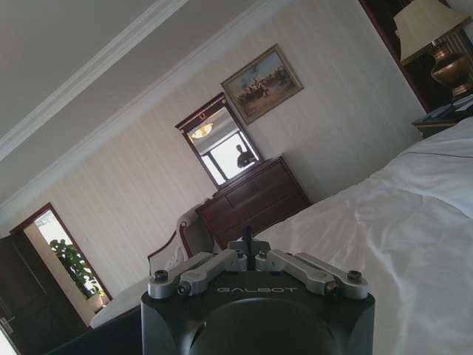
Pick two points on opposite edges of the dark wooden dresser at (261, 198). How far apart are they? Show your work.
True size ~ 113.1 cm
Opposite edges: (210, 230), (295, 178)
Size in pixels = sqrt((295 - 210)**2 + (230 - 178)**2) = 100 px
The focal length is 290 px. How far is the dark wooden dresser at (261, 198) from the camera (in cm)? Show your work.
Depth = focal length * true size / size in pixels = 290 * 113.1 / 100 = 328.0 cm
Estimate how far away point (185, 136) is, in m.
3.663
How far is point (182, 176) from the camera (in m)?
3.827
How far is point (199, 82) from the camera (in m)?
3.596
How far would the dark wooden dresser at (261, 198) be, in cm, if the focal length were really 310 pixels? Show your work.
Depth = focal length * true size / size in pixels = 310 * 113.1 / 100 = 350.6 cm
